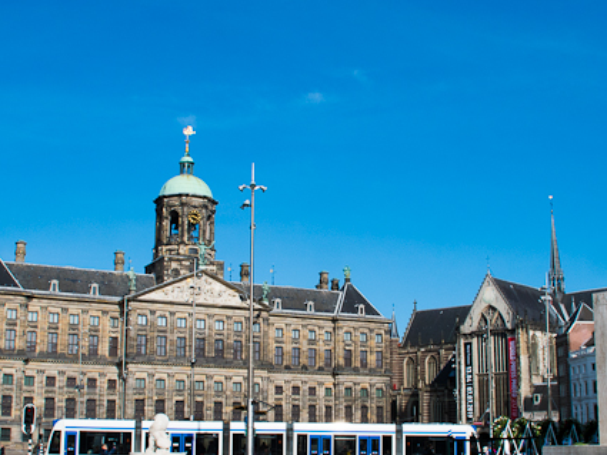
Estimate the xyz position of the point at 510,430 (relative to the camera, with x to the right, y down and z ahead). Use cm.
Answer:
(740, 725, 3078)

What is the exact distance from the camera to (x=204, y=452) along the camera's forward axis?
134ft

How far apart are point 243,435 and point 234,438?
1.54ft

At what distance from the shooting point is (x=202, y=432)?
134 ft

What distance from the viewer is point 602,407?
12.7 m

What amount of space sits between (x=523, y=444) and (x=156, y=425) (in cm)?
1438

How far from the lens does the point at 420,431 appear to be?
4304 cm

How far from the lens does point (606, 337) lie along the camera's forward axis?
12804 mm

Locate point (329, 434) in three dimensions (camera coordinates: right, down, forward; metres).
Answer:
(1.25, 10.02, 41.81)

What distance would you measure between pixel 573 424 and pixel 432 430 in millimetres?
14600

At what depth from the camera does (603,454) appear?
1215 centimetres

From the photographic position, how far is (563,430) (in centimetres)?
3417

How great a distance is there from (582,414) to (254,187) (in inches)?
2091

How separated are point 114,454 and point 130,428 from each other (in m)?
1.47

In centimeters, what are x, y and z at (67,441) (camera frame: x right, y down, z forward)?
(-1098, 1000, 4052)

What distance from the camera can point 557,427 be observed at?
3646cm

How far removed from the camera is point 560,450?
12.7 metres
